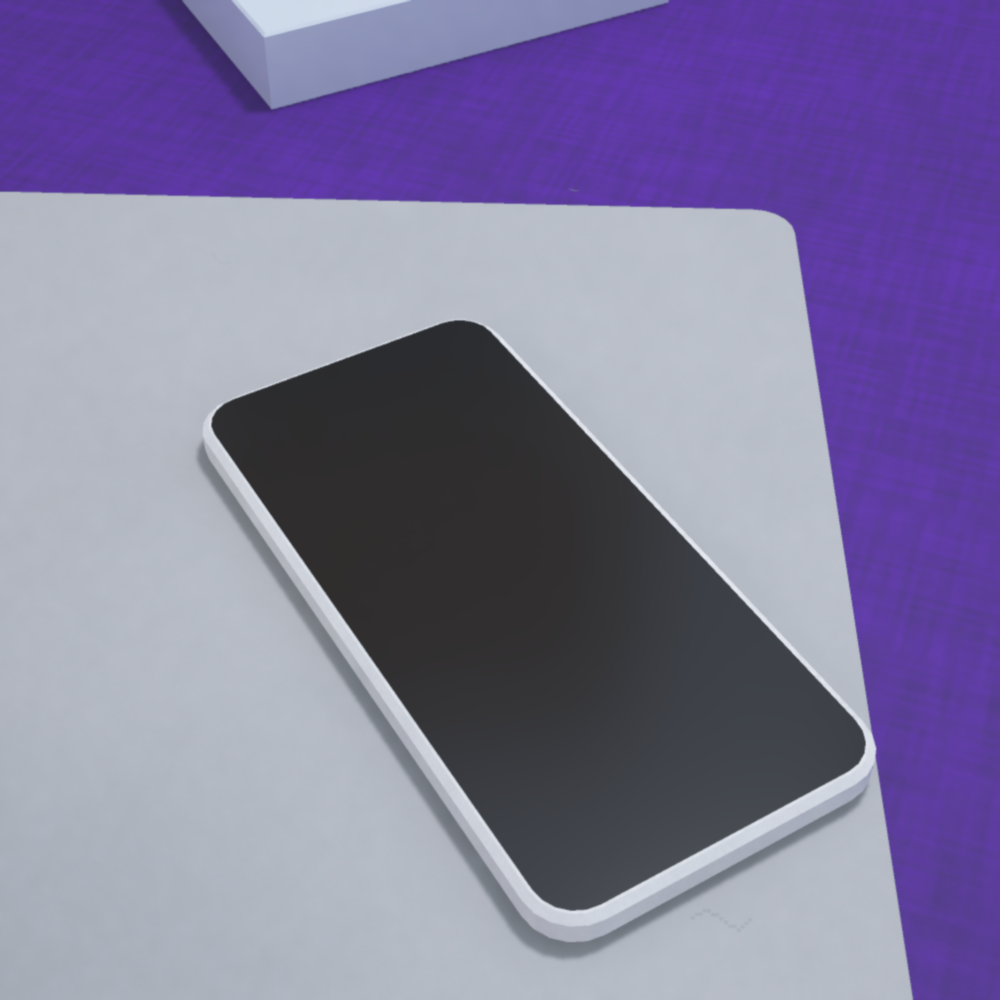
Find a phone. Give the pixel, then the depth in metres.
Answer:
(536, 627), 0.315 metres

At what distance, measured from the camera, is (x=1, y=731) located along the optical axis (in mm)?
307

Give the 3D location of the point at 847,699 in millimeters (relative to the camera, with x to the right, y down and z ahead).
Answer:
(67, 38, 313)

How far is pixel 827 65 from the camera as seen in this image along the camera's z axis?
483 millimetres

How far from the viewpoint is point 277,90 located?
0.460m

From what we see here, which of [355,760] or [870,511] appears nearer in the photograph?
[355,760]

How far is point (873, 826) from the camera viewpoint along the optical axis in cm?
29.2

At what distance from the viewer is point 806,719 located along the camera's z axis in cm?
29.9

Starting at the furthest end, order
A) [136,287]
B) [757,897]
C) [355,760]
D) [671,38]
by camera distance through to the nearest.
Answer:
[671,38]
[136,287]
[355,760]
[757,897]

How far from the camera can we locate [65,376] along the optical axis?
38.0 centimetres

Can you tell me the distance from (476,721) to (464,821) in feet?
0.066

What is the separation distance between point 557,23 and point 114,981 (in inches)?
12.84

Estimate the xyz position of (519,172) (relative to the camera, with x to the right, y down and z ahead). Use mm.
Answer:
(5, -89, 442)

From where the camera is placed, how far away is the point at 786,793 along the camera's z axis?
11.32 inches

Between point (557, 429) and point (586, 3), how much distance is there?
0.194 metres

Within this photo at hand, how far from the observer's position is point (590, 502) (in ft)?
1.113

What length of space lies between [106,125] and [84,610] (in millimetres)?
184

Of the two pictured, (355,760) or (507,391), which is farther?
(507,391)
